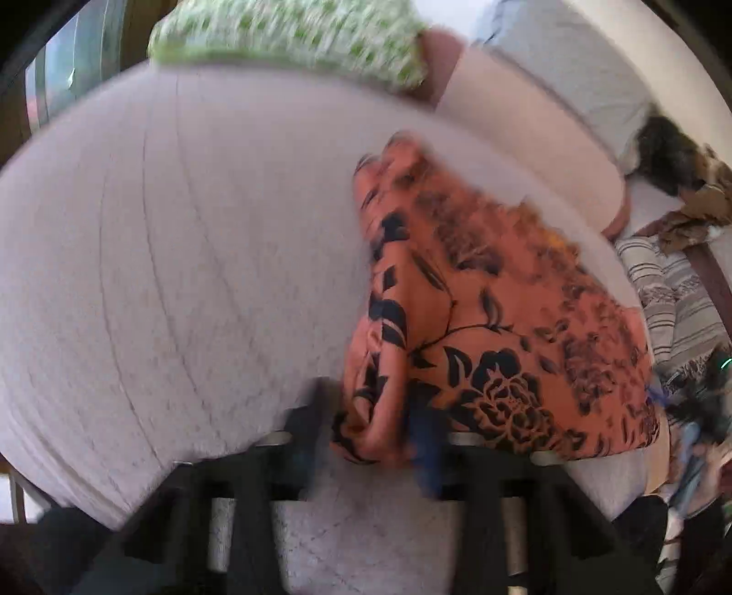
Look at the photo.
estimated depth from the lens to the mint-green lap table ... not in the image
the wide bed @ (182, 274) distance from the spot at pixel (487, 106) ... 0.640 m
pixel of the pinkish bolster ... (525, 137)
